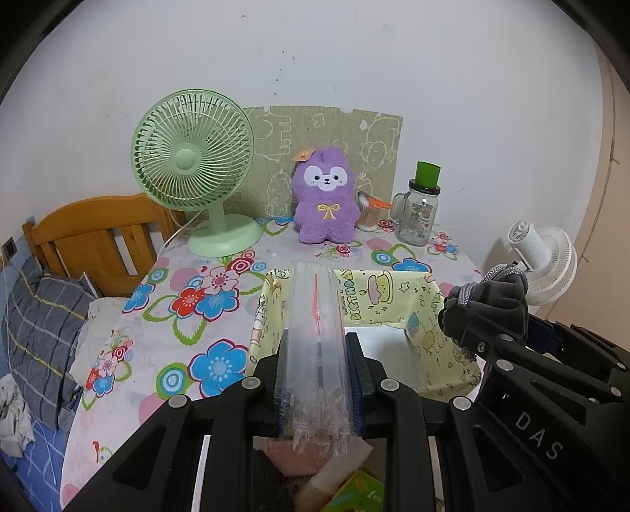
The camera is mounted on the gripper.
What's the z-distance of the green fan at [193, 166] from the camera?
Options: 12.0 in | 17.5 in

12.0 in

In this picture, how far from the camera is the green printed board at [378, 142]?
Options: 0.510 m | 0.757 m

0.510 m

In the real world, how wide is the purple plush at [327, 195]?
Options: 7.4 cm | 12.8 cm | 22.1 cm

12.8 cm

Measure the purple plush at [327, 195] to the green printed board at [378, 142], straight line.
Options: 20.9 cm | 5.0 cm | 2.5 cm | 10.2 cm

20.9 cm

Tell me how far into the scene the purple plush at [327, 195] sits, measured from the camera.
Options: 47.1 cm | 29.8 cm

47.1 cm

